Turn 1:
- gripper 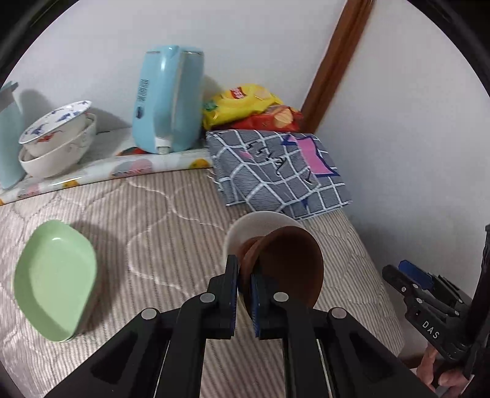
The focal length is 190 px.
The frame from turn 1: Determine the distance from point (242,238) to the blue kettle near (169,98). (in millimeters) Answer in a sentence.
The actual distance between point (242,238) and the blue kettle near (169,98) is close to 208 millimetres.
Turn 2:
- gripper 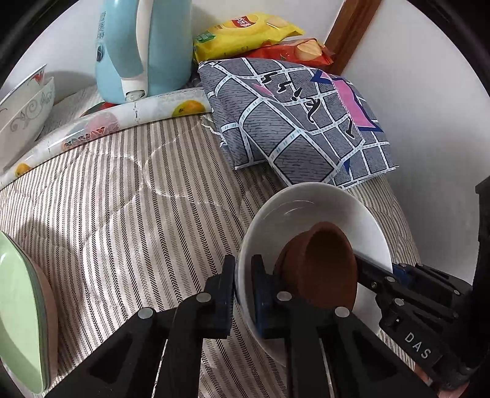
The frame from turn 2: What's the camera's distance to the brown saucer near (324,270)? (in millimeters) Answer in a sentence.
Measured from the camera, the brown saucer near (324,270) is 117 millimetres away.
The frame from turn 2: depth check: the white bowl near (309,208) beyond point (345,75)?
no
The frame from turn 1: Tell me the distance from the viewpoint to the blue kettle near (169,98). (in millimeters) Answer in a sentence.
The picture puts the blue kettle near (169,98) at a depth of 204 millimetres.
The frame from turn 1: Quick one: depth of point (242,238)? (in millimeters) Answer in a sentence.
The camera is separated from point (242,238) by 224 millimetres.
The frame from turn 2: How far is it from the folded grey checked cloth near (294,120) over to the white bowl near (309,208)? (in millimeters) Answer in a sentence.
The white bowl near (309,208) lies at a distance from the folded grey checked cloth near (294,120) of about 80 millimetres.
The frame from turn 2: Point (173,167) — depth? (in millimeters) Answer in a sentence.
Point (173,167) is at a depth of 169 millimetres.
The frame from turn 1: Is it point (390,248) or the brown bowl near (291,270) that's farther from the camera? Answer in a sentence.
Of point (390,248) and the brown bowl near (291,270), the one farther from the camera is point (390,248).
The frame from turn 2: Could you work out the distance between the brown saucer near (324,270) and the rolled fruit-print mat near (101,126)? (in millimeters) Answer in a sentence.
The brown saucer near (324,270) and the rolled fruit-print mat near (101,126) are 252 millimetres apart.
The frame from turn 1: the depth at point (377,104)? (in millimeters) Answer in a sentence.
From the lens, point (377,104) is about 330 millimetres away.
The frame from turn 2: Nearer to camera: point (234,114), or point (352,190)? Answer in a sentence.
Comparing how far point (234,114) and point (352,190) are from the camera, the nearer is point (234,114).
